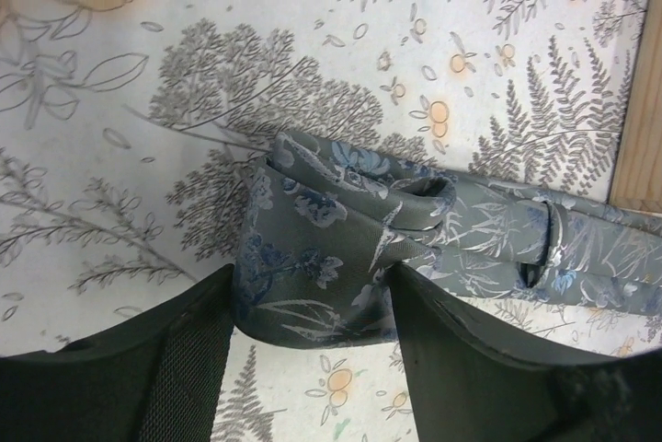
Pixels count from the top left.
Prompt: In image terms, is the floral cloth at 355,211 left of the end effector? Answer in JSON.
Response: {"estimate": false}

